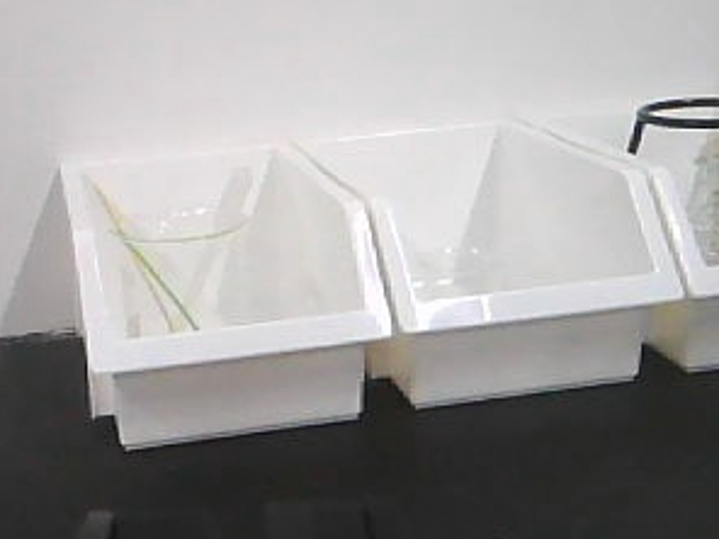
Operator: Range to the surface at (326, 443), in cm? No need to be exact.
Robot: Around 62 cm.
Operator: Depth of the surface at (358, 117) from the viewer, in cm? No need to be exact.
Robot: Around 83 cm.
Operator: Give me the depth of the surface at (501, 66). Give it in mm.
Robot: Around 846 mm.
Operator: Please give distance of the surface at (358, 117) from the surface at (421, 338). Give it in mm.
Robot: Around 244 mm.
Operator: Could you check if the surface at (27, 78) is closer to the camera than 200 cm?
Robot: Yes.
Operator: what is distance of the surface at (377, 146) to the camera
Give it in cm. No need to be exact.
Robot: Around 83 cm.
